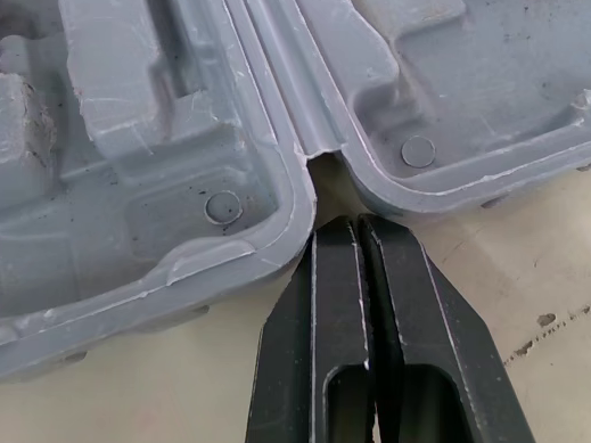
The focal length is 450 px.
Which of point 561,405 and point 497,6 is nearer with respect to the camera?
point 561,405

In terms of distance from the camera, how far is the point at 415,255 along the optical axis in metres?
0.07

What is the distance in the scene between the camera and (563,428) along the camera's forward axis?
9.3cm

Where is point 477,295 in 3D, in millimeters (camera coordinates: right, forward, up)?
(42, 102, -17)

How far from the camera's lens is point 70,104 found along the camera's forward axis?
0.381 feet

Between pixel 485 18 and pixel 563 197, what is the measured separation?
5.1 centimetres

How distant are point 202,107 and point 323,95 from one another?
0.03 meters

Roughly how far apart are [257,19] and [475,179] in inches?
2.26

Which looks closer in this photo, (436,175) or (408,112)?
(436,175)

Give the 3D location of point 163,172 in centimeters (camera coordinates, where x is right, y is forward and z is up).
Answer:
(-3.1, 10.7, 1.2)

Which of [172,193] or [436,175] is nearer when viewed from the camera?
[436,175]

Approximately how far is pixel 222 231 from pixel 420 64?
0.06m

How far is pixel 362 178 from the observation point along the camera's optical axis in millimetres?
83

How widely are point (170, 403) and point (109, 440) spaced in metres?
0.01

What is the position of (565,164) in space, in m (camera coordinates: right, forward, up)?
(0.053, 0.085, 0.011)

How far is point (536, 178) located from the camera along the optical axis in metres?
0.08

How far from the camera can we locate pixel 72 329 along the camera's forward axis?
7.5 centimetres

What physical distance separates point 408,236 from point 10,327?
0.07 meters

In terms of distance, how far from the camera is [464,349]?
60mm

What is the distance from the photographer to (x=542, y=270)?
10.4cm

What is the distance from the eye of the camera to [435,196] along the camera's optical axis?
0.269ft
